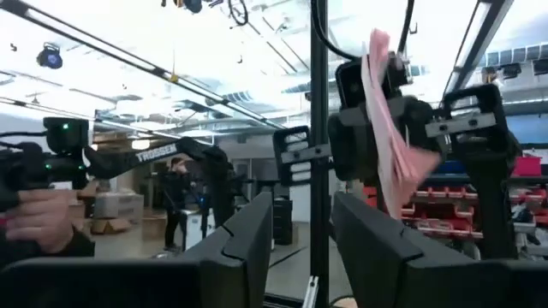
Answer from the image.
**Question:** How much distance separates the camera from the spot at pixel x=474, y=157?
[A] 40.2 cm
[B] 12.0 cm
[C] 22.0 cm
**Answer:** C

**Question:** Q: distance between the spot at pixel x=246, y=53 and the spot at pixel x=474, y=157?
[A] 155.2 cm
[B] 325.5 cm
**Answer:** B

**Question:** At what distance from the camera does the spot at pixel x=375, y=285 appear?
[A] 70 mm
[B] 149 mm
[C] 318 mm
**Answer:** A

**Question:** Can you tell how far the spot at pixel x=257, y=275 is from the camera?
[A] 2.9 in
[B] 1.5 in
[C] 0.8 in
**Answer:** A

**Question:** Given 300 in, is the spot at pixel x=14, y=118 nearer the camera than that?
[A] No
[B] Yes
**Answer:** B

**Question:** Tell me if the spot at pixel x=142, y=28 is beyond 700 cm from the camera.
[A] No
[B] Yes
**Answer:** A

